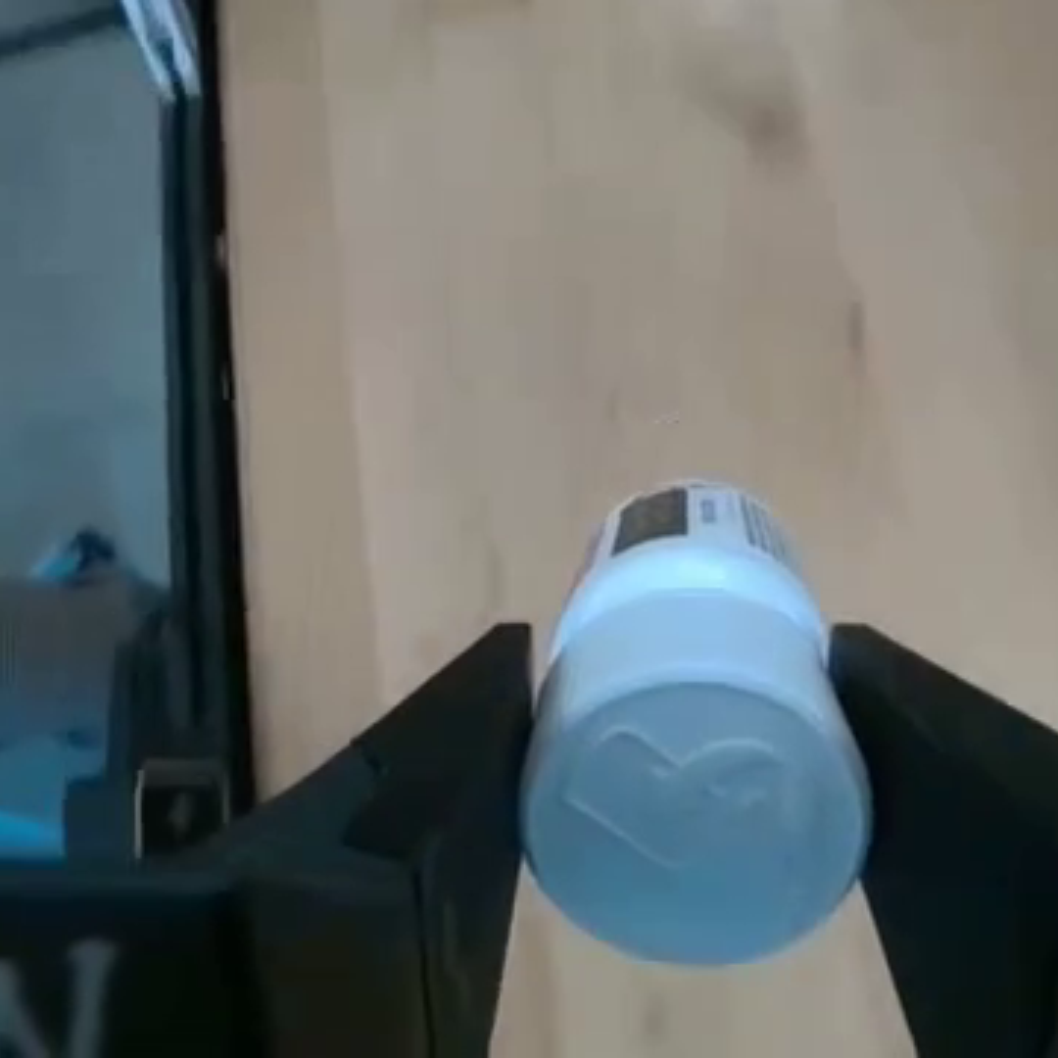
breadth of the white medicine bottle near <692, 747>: 1 inch
